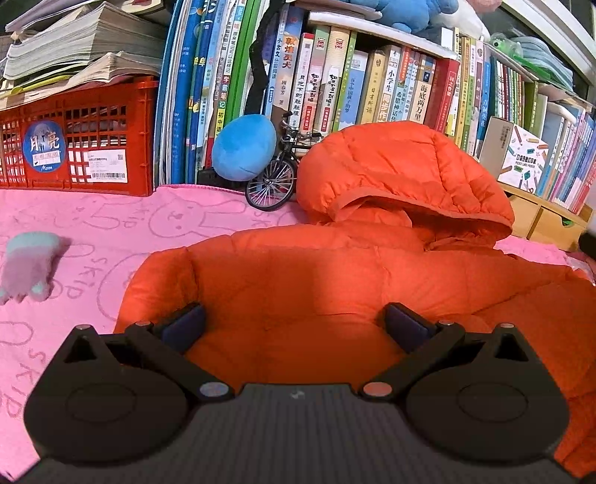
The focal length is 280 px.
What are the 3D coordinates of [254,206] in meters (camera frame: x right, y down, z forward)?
(-0.047, -0.038, 0.301)

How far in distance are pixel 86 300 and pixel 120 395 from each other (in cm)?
14.3

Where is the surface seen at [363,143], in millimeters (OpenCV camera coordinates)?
(71, -105, 281)

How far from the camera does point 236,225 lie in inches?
10.60

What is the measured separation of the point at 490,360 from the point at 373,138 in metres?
0.271

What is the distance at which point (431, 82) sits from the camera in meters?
0.293

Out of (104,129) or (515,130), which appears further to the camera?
(515,130)

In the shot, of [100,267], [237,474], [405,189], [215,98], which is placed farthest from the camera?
[215,98]

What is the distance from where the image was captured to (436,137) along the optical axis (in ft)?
0.932

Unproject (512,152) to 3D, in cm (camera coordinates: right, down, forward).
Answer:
(31.8, -13.1, 30.4)

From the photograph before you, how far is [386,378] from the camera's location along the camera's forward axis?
2.50 inches

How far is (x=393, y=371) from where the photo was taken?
6.7 cm

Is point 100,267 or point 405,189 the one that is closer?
point 100,267

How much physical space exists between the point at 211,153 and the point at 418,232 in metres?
0.220

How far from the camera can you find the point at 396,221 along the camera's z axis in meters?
0.224

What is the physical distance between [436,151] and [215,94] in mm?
259

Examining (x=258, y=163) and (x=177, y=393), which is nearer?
(x=177, y=393)

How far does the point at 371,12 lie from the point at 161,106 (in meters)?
0.274

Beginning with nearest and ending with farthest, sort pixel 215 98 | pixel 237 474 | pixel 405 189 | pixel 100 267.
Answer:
1. pixel 237 474
2. pixel 100 267
3. pixel 405 189
4. pixel 215 98

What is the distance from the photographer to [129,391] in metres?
0.050

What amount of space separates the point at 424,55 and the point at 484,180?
18.0 cm

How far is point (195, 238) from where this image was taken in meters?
0.239

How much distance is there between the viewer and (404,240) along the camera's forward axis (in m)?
0.201
